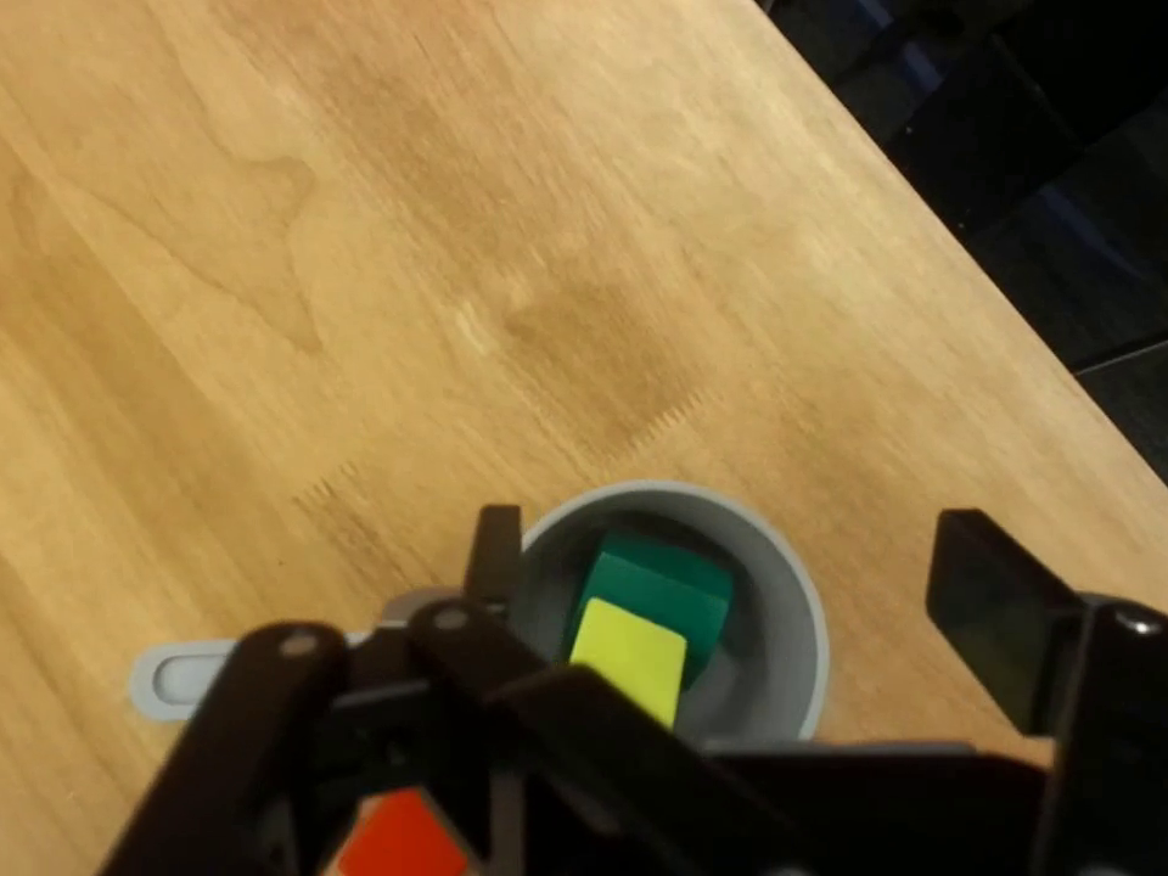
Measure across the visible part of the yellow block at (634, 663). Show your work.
Physical span ~ 2.8 cm
Edges: (575, 637), (680, 684)
Span in the image = sqrt((680 - 575)**2 + (684 - 637)**2) = 115 px
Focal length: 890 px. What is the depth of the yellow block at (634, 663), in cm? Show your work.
Depth = focal length * physical span / span in the image = 890 * 2.8 / 115 = 21.7 cm
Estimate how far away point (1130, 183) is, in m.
1.070
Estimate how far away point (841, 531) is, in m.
0.282
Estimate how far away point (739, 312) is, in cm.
28.9
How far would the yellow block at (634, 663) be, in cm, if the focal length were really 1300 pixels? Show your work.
Depth = focal length * physical span / span in the image = 1300 * 2.8 / 115 = 31.7 cm
